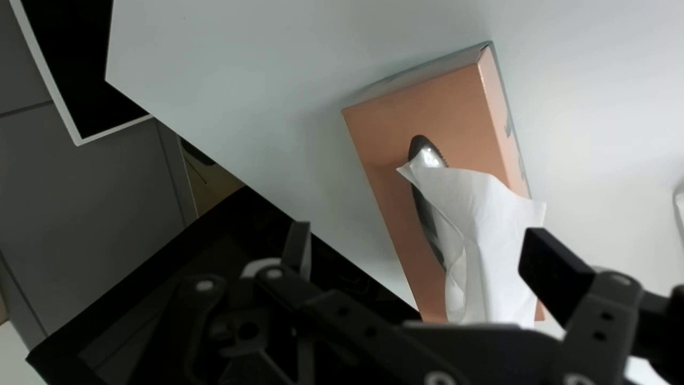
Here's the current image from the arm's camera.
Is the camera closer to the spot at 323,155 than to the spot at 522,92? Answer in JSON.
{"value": false}

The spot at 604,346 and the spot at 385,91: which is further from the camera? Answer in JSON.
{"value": "spot at 385,91"}

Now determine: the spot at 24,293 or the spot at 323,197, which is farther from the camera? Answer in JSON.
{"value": "spot at 24,293"}

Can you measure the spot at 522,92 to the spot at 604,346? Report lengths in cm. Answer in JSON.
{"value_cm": 34.7}

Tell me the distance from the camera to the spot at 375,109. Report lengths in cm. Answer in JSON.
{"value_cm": 31.7}

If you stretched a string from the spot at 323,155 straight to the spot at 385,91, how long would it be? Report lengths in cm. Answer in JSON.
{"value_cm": 19.2}

